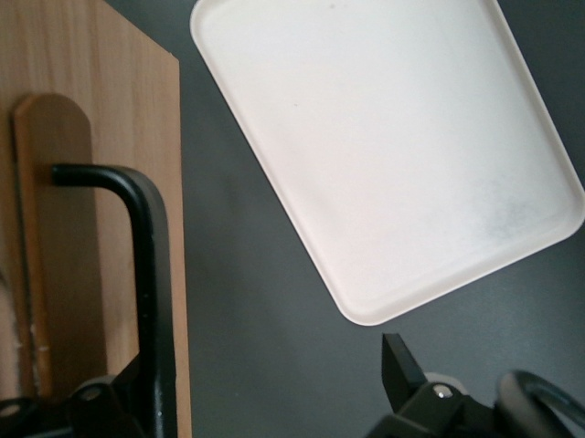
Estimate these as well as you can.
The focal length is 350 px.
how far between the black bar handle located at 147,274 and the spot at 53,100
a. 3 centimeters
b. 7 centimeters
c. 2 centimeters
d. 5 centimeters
b
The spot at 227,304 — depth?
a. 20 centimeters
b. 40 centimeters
b
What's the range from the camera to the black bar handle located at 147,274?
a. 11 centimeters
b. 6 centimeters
a
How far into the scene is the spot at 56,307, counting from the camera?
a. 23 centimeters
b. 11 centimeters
b
